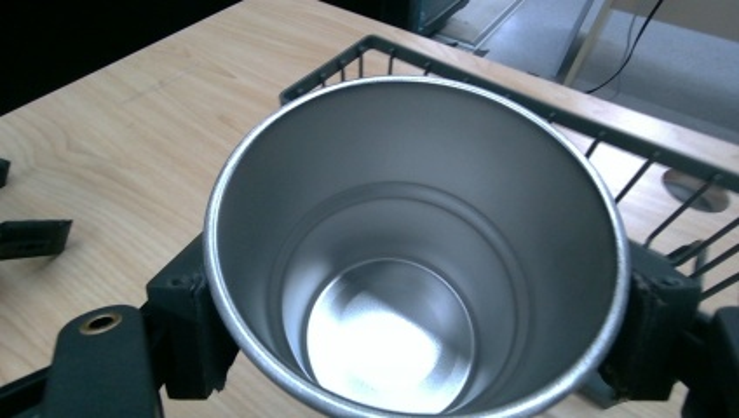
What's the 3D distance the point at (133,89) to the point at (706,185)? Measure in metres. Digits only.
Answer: 0.464
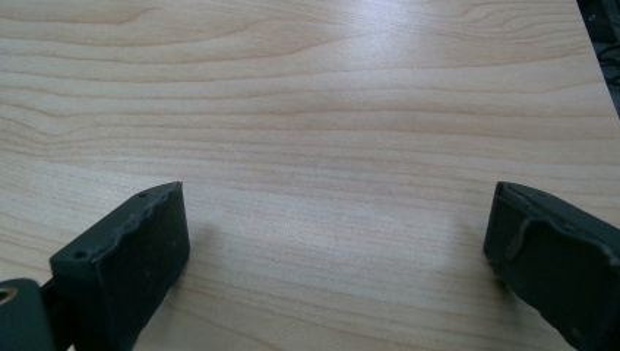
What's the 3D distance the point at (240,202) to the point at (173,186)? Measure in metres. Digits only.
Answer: 0.028
